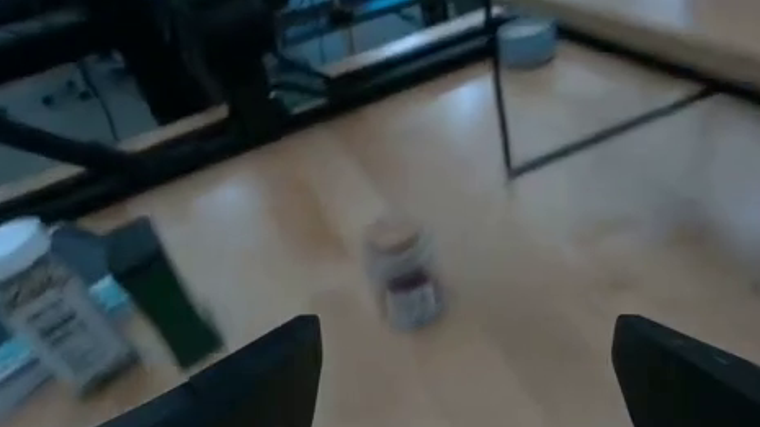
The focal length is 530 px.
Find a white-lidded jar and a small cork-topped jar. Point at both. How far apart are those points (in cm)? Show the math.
White-lidded jar: at (7, 264), depth ~ 28.2 cm
Small cork-topped jar: at (399, 260), depth ~ 29.2 cm
Gap across the image ~ 21.1 cm
Depth gap = 29.2 - 28.2 = 1.0 cm
Distance = sqrt(gap across the image**2 + depth gap**2) = sqrt(21.1**2 + 1.0**2) = 21.1 cm
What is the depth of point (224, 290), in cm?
39.2
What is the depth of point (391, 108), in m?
0.585
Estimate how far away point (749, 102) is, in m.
0.430
